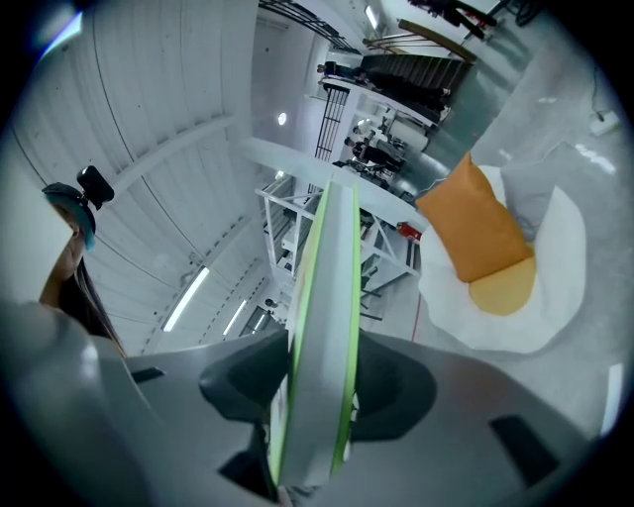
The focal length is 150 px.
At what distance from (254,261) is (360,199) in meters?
3.711

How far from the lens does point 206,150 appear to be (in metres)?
1.347

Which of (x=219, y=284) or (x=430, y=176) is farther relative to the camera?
(x=219, y=284)

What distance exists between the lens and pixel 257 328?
5.015 metres

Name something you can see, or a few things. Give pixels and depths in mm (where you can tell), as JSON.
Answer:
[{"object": "cushion", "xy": [475, 227]}, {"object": "green-edged book", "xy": [322, 348], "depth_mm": 78}]

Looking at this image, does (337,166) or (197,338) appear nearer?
(337,166)

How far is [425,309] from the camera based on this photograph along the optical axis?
108.4 cm

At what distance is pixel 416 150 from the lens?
93.37 inches

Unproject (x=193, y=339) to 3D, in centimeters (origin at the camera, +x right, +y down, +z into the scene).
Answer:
(-294.3, 198.3, 266.3)

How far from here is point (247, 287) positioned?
441.1cm

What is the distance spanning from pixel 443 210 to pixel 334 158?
21.493 ft

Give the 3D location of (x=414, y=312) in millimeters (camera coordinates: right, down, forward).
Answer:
(898, 527, 1198)

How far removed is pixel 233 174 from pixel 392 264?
259.3 cm

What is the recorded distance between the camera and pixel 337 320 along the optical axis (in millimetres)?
86

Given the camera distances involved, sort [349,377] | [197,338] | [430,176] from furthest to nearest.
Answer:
[197,338] > [430,176] > [349,377]

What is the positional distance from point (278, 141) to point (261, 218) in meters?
3.919

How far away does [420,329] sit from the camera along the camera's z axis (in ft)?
3.338

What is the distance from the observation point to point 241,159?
5.916 feet
